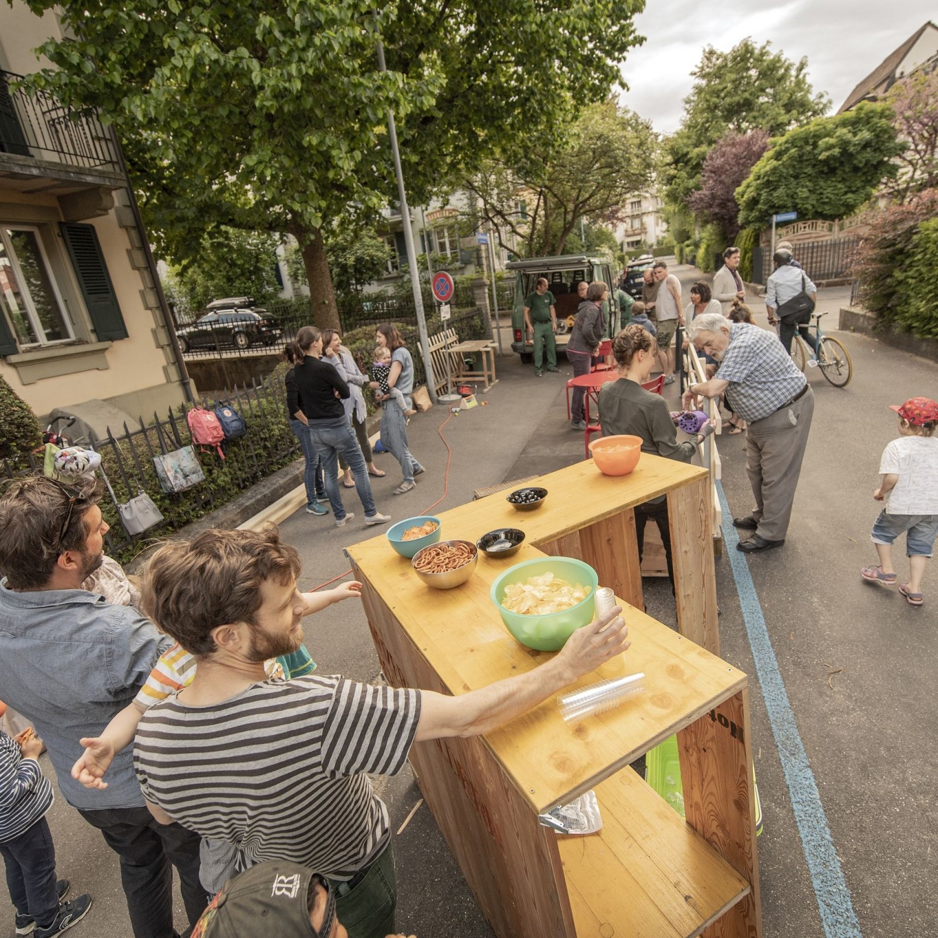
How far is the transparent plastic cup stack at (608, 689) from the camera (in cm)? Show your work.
Edges: (610, 588), (566, 722)
Real size: about 40.1 cm
Size in pixels = sqrt((610 - 566)^2 + (722 - 588)^2) = 141 px
Focal length: about 540 px
Depth = focal length * real size / size in pixels = 540 * 40.1 / 141 = 153.6 cm
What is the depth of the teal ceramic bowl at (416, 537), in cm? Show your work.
Edges: (392, 548), (438, 519)
Real size: about 25.4 cm
Size in pixels = sqrt((438 - 392)^2 + (548 - 519)^2) = 54 px
Depth = focal length * real size / size in pixels = 540 * 25.4 / 54 = 254.0 cm
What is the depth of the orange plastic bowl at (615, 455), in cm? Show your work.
Edges: (589, 446), (641, 446)
Real size: about 30.0 cm
Size in pixels = 641 - 589 = 52 px
Depth = focal length * real size / size in pixels = 540 * 30.0 / 52 = 311.5 cm
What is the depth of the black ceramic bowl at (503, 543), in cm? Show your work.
Edges: (477, 548), (525, 536)
Real size: about 21.9 cm
Size in pixels = sqrt((525 - 477)^2 + (548 - 536)^2) = 49 px
Depth = focal length * real size / size in pixels = 540 * 21.9 / 49 = 241.3 cm
